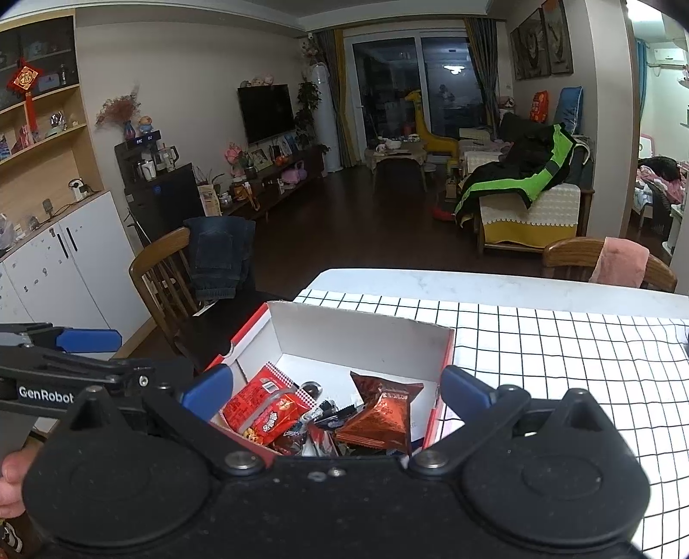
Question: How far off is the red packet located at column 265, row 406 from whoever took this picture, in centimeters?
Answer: ~35.5 cm

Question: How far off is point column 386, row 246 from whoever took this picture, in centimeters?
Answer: ~233.7 cm

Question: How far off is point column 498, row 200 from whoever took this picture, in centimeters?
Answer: ~168.9 cm

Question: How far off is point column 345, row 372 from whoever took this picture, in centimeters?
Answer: ~47.2 cm

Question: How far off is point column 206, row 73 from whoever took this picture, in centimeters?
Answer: ~234.4 cm

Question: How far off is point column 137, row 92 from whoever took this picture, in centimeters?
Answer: ~173.6 cm

